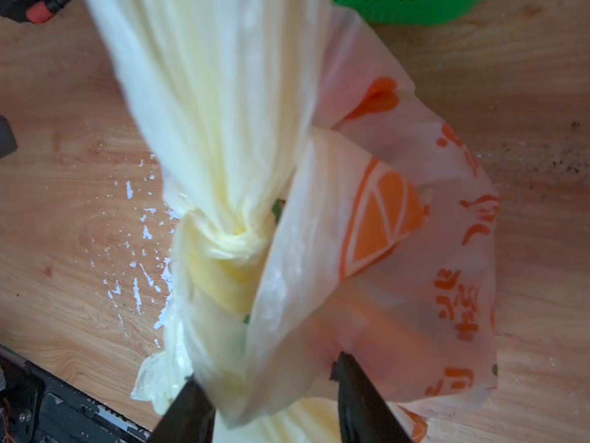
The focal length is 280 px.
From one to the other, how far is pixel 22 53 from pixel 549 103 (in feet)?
2.181

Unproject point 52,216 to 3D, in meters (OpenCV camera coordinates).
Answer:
(-0.334, -0.006, 0.361)

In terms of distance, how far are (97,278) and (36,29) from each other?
391 mm

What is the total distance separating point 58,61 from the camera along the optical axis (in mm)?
375

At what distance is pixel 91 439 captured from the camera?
31.6 cm

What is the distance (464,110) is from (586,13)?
8.2 centimetres

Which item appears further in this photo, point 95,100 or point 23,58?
point 23,58

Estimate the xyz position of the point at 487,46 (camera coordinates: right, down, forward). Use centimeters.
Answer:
(13.4, -11.5, 19.9)

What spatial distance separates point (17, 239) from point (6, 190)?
0.274 feet

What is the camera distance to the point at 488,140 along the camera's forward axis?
7.76 inches

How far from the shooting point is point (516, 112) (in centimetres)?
19.2

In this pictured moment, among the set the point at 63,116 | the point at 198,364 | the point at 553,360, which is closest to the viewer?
the point at 198,364

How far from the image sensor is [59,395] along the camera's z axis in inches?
13.47

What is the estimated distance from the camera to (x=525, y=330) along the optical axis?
7.36 inches

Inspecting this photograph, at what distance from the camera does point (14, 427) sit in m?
0.360

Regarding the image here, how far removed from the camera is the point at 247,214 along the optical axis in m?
0.065

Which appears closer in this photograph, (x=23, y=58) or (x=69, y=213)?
(x=69, y=213)

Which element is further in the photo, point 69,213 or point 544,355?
point 69,213

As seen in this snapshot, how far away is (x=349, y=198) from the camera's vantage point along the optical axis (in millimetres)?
72

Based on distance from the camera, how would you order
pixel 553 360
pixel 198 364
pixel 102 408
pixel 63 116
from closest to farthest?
pixel 198 364 → pixel 553 360 → pixel 102 408 → pixel 63 116

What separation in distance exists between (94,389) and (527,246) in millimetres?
439

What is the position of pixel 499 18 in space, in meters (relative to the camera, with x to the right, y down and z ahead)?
(0.141, -0.132, 0.198)

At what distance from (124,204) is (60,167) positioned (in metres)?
0.141
